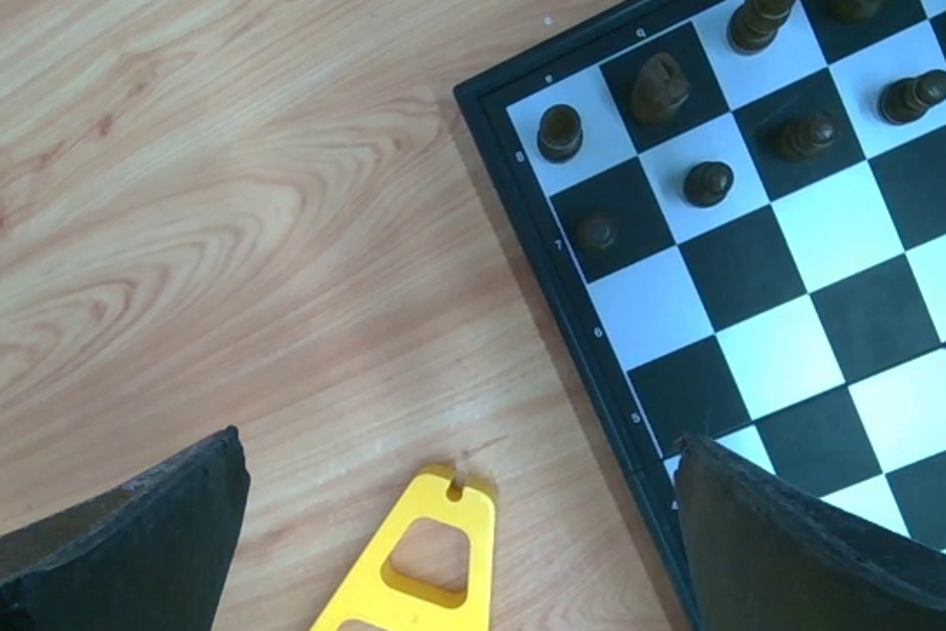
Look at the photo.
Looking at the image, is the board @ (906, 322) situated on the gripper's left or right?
For the board, it's right.

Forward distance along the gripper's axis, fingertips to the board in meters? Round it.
About 0.10 m along the axis.

